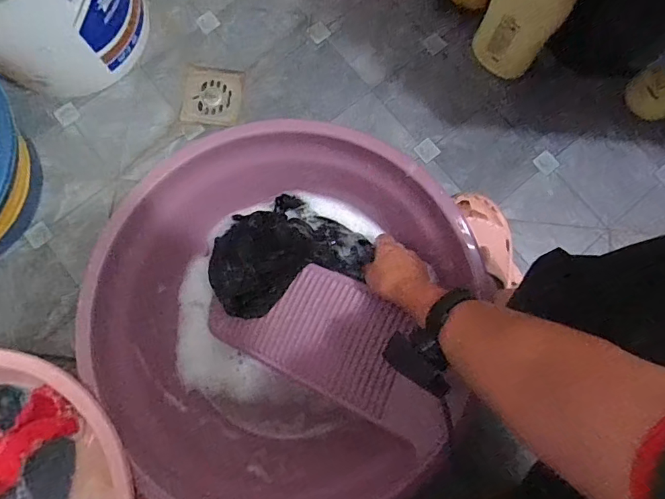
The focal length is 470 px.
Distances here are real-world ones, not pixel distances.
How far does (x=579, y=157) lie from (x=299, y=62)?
50.9 centimetres

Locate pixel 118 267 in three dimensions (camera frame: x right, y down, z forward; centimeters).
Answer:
(-26.6, 2.1, 58.9)

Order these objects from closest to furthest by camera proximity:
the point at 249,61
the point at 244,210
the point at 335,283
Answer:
the point at 335,283 → the point at 244,210 → the point at 249,61

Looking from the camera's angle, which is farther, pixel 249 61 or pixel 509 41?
pixel 249 61

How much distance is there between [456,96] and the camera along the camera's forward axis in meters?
0.783

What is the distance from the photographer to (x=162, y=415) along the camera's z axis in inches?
24.16

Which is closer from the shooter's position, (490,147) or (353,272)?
(353,272)

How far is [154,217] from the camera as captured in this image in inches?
24.43

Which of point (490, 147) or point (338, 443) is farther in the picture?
point (490, 147)

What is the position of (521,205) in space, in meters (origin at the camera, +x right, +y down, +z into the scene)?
(0.323, -0.076, 0.782)

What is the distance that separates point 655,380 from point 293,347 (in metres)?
0.442

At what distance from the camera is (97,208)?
76.1 cm

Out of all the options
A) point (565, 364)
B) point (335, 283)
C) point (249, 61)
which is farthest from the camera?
point (249, 61)

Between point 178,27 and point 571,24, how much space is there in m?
0.681

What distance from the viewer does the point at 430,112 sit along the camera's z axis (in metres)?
0.786

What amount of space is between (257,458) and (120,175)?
0.493 m

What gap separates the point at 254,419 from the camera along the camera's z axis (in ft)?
2.261

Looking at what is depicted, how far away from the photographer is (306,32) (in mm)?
814

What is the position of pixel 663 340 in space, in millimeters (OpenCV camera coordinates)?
(303, 82, 425)

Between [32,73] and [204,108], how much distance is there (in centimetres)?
26.1

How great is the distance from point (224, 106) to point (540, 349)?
2.160 feet

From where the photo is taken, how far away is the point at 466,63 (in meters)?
0.784

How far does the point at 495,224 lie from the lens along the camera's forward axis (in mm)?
716
